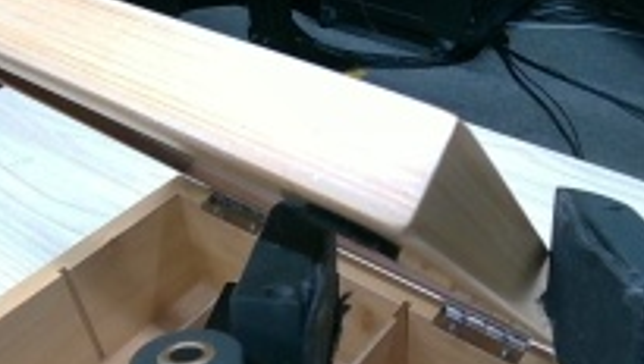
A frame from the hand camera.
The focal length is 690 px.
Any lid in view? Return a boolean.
True
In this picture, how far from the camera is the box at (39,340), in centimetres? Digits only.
31.8
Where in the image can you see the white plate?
No white plate visible
